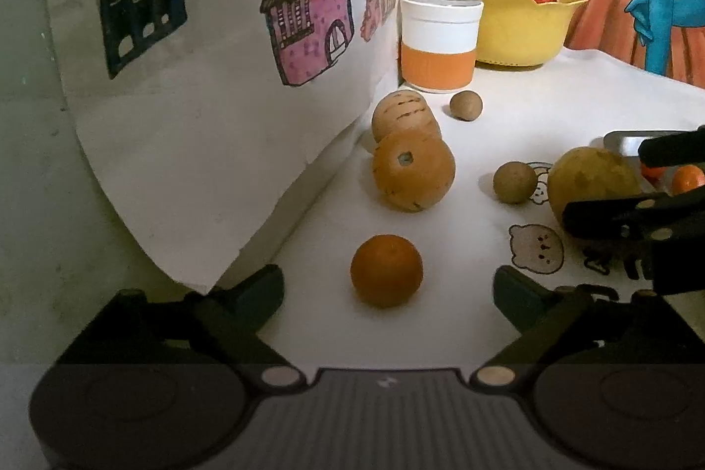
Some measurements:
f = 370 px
Q1. Which way should the gripper drift, right or left, to bump into the yellow bowl at x=521, y=32?
A1. Right

Q2. Which side edge, right or left, would the yellow bowl at x=521, y=32 leave the frame through if it took the longest horizontal path out?
A2. Left

